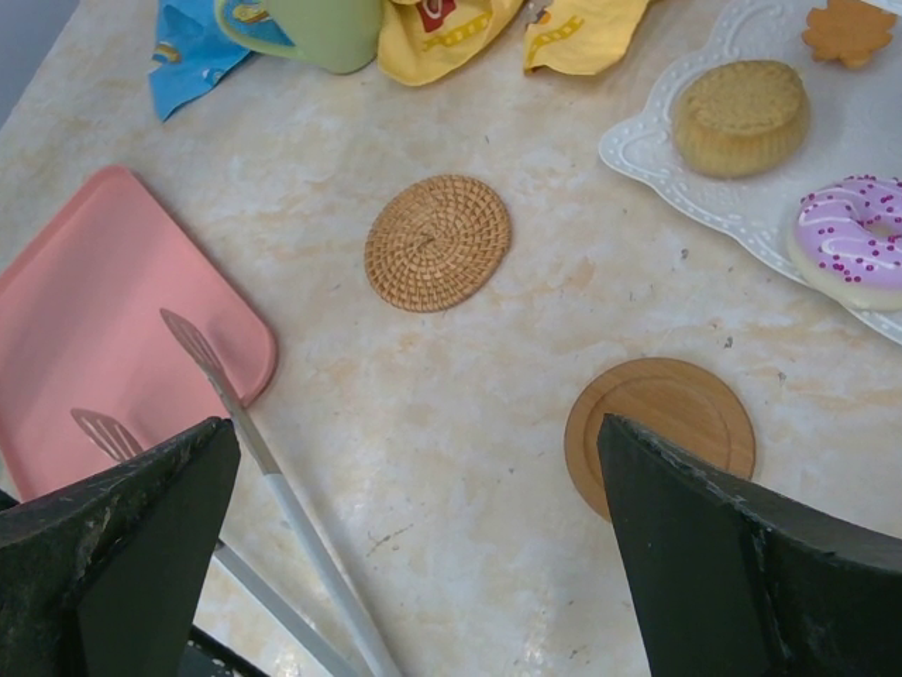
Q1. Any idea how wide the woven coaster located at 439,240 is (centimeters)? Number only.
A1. 10.0

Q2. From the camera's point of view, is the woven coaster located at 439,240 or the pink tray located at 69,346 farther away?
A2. pink tray

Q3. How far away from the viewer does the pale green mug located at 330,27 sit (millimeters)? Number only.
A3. 470

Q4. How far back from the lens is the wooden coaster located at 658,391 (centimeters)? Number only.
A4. 31.2

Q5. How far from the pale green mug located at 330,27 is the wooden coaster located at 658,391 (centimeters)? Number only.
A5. 36.9

